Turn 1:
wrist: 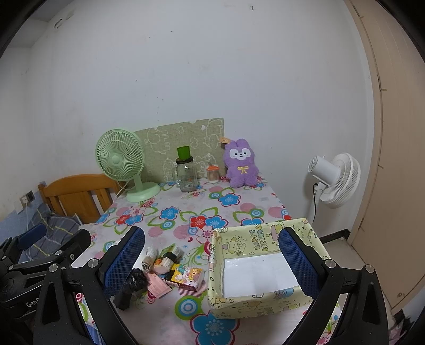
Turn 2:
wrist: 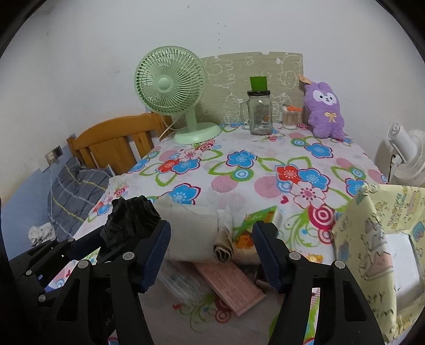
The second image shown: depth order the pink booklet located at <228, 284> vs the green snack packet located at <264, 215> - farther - The green snack packet
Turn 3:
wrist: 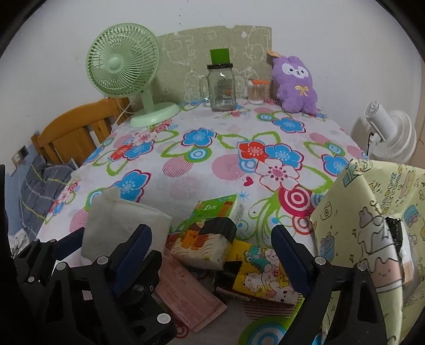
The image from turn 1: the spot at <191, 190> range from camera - 69.0 centimeters
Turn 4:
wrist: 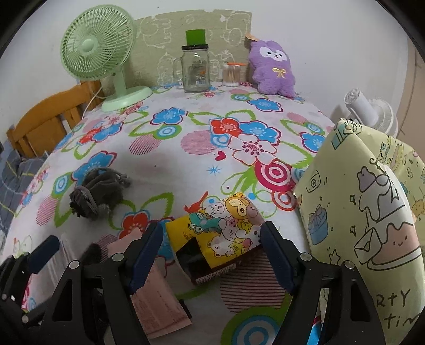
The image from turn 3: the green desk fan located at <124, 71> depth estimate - 28.6 centimeters
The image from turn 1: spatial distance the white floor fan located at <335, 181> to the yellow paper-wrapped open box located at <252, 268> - 61.5 centimeters
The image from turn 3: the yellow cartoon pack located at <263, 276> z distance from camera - 11.4 centimeters
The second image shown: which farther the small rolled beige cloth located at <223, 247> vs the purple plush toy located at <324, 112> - The purple plush toy
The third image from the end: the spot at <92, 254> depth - 21.7 centimeters
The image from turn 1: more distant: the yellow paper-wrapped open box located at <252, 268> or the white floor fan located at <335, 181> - The white floor fan
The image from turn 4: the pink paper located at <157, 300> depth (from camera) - 9.1 centimeters
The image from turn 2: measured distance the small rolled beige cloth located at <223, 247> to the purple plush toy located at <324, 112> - 50.1 centimeters
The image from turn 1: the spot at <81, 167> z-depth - 77.2 centimeters
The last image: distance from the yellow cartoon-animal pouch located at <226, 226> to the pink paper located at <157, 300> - 7.7 centimeters
